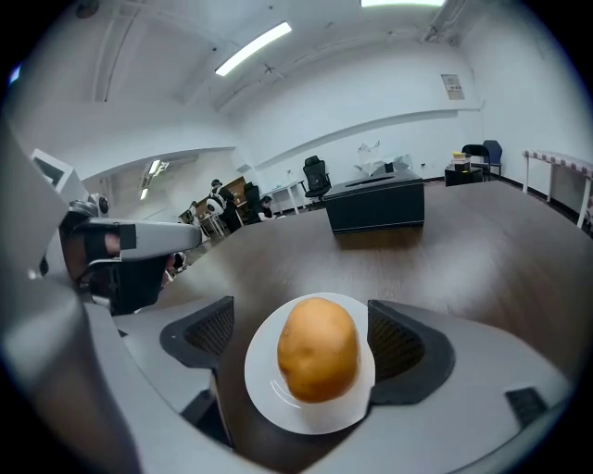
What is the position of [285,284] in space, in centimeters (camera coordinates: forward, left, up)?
(26.0, 2.2, -10.1)

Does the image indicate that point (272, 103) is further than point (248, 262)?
Yes

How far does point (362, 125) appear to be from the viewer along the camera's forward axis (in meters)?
2.48

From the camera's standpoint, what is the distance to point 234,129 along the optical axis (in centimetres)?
330.8

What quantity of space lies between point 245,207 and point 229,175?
122.4 centimetres

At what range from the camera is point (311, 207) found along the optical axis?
11.895ft

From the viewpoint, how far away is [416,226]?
25.1cm

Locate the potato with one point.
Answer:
(317,351)

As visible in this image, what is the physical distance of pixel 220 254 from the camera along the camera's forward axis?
0.55m

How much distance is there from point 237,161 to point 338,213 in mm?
4237

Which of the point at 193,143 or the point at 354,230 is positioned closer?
the point at 354,230

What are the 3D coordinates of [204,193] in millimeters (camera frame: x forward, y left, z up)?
(4942, 3750, 1584)

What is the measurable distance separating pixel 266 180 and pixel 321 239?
4.00 meters

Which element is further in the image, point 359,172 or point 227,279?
point 359,172

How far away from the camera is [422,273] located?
16.0cm

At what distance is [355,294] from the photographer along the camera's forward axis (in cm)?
18.6

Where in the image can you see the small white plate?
(264, 399)

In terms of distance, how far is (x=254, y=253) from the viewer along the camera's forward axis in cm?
43.8

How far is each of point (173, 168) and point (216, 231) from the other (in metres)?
3.61
